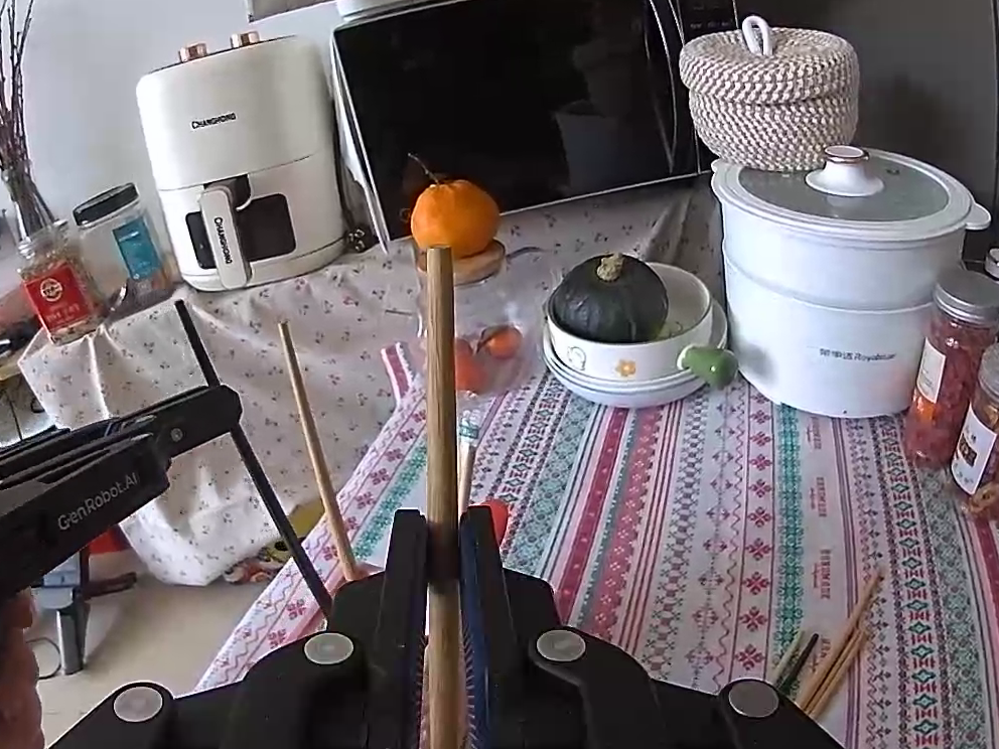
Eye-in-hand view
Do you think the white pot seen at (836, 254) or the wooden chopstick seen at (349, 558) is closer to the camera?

wooden chopstick

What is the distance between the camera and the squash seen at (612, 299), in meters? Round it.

0.50

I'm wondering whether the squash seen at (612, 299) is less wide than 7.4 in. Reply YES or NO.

YES

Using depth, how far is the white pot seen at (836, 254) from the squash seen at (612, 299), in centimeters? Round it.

19

